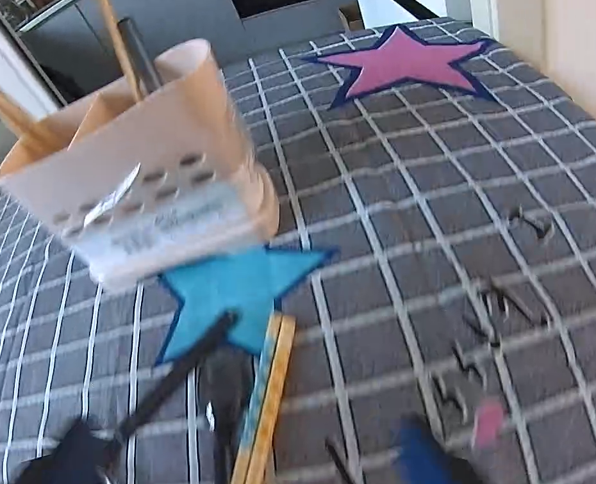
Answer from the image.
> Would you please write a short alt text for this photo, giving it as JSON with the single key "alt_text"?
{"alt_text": "A beige utensil holder, two colourful stars and some loose sticks on a grey checked tablecloth"}
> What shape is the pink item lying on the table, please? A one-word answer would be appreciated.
Star
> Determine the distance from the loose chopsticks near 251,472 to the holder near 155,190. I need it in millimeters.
167mm
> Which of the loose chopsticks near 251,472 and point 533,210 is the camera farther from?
point 533,210
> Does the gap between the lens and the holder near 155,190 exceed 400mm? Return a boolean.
false
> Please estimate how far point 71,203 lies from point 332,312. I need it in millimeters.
173mm
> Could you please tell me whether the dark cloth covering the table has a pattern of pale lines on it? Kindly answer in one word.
Yes
